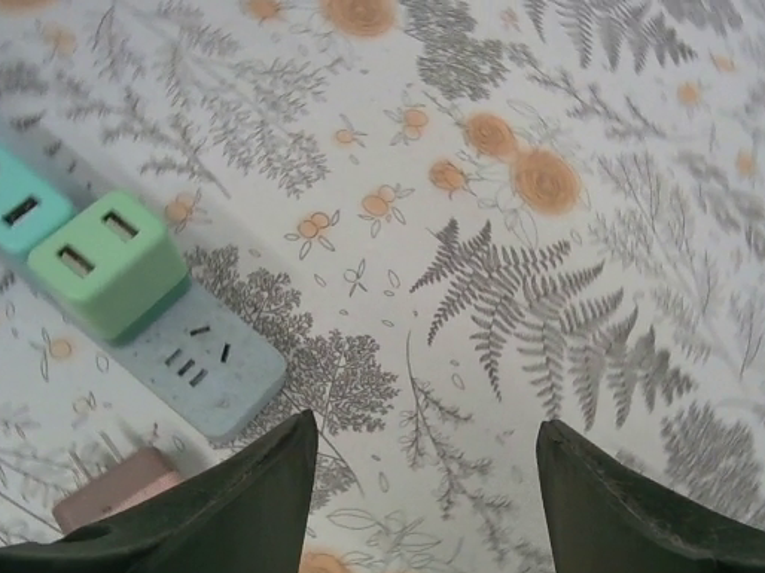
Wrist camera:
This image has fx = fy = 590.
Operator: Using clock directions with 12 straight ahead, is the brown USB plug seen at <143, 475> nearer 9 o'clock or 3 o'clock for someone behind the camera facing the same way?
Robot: 9 o'clock
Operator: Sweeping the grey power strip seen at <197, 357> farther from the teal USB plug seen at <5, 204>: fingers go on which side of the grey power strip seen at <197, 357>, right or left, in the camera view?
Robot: left
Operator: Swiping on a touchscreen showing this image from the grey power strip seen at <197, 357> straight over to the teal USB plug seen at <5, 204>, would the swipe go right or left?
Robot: left
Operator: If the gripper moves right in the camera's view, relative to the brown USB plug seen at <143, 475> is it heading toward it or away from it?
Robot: away from it
